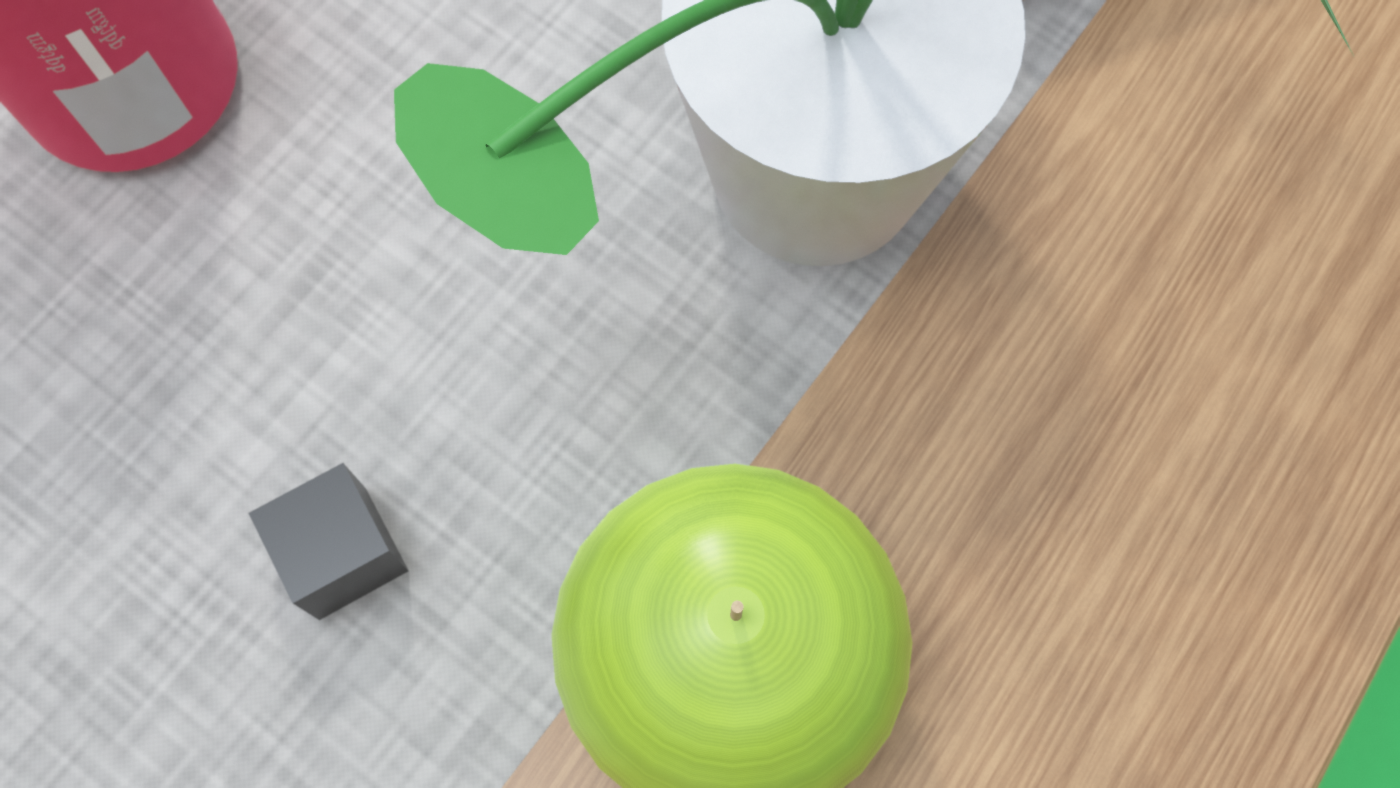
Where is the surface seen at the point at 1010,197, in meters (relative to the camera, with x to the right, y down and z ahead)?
(0.091, -0.057, 0.411)

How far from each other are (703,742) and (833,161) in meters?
0.13

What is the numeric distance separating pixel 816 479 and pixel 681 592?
95 millimetres

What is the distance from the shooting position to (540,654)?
369 mm

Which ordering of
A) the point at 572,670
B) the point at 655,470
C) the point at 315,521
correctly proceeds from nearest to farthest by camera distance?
the point at 572,670
the point at 315,521
the point at 655,470

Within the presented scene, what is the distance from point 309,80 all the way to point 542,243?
0.21m

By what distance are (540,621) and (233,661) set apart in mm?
80

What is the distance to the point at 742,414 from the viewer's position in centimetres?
38.9

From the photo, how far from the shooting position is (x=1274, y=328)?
15.69 inches

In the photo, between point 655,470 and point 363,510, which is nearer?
point 363,510

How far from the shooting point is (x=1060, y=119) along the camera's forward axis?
1.375ft

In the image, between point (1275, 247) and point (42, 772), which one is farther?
point (1275, 247)

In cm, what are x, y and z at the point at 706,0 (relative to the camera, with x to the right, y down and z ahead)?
(0.1, -7.8, 27.9)

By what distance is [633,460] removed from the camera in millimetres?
385

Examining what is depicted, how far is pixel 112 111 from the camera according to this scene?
37.7 cm

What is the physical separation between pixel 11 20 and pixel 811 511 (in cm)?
22.0

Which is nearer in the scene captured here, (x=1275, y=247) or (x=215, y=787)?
(x=215, y=787)

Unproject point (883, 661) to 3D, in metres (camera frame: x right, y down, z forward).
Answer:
(0.040, 0.058, 0.305)

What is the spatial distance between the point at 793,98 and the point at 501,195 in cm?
10.5

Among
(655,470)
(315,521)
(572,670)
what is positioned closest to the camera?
(572,670)

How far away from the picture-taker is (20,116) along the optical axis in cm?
38.3

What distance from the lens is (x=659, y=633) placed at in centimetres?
29.6

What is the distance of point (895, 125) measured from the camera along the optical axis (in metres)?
0.33
